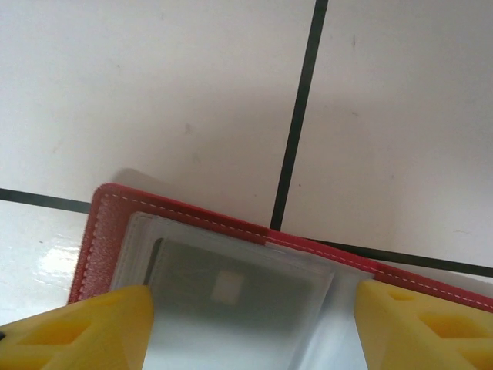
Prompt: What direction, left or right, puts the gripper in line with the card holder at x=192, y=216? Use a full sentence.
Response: To reach the card holder at x=192, y=216, the hand has to go left.

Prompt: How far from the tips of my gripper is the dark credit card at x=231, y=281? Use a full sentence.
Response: The separation between the fingertips and the dark credit card at x=231, y=281 measures 11mm.

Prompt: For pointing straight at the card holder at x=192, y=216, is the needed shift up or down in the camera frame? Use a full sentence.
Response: In my own camera frame, to point at the card holder at x=192, y=216 I have to go up.

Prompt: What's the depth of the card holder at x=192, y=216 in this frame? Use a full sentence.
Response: Judging by eye, the card holder at x=192, y=216 is 100mm from the camera.

